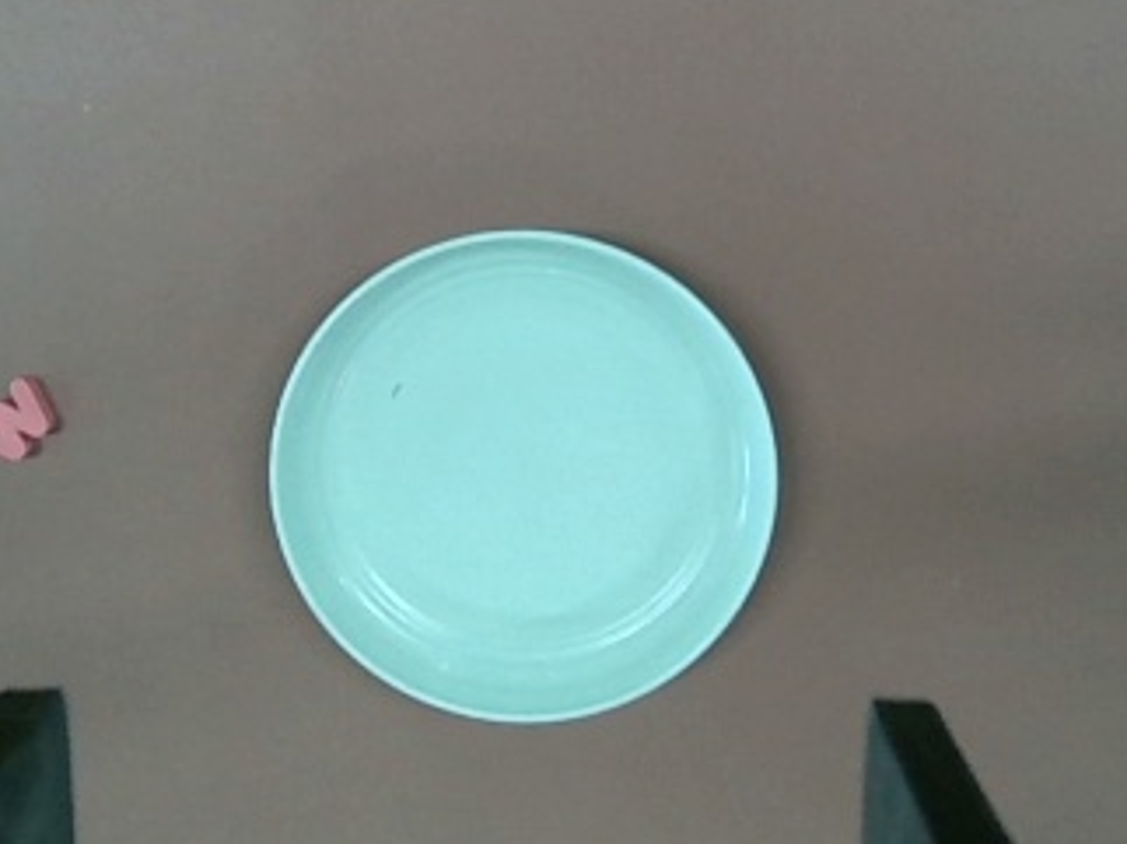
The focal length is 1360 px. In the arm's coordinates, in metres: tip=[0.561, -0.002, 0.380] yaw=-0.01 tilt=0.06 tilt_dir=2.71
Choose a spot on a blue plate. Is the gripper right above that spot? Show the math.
Blue plate: pixel (526, 450)
Where the gripper would land: (582, 299)
Offset right in the image ≈ -0.023 m
Offset up in the image ≈ -0.062 m
Image right, in the arm's axes = (cos(yaw), sin(yaw)) = (cos(-0.01), sin(-0.01)) = (1.000, -0.010)
Image up, in the arm's axes = (-sin(yaw), cos(yaw)) = (0.010, 1.000)
Move = offset right × image right + offset up × image up = -0.023 × (1.000, -0.010) + (-0.062) × (0.010, 1.000) = (-0.024, -0.062) m
New position = tip + move = (0.561, -0.002) + (-0.024, -0.062) = (0.537, -0.064) m
Distance to move = √((-0.024)² + (-0.062)²) = 0.066 m
Lined up (within 0.02 m)? 0.066 ≥ 0.02, so no
